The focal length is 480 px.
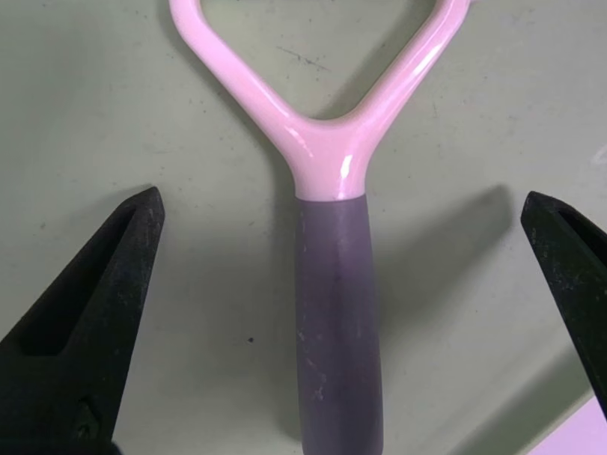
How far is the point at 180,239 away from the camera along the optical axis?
131 mm

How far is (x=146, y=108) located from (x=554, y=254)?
0.335 ft

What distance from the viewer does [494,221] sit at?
5.27 inches

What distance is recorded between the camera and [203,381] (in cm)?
14.6

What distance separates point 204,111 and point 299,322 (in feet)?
0.197

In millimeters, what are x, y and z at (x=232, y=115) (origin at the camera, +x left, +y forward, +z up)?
(18, 121, 28)

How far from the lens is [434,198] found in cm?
13.1

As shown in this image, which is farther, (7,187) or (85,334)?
(7,187)

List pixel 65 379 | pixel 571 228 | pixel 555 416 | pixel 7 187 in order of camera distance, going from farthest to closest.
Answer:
pixel 555 416, pixel 7 187, pixel 571 228, pixel 65 379

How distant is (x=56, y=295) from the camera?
0.276 feet

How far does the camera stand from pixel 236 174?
0.126 meters

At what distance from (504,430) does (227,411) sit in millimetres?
89

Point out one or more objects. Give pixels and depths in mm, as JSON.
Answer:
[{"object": "Y-peeler", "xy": [336, 310], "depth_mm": 121}]

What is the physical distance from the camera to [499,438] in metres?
0.155

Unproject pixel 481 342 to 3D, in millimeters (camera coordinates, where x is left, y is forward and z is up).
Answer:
(-54, 146, -35)

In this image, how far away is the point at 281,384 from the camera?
0.148 meters

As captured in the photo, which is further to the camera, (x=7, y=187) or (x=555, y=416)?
(x=555, y=416)

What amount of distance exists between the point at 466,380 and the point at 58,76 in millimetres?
143
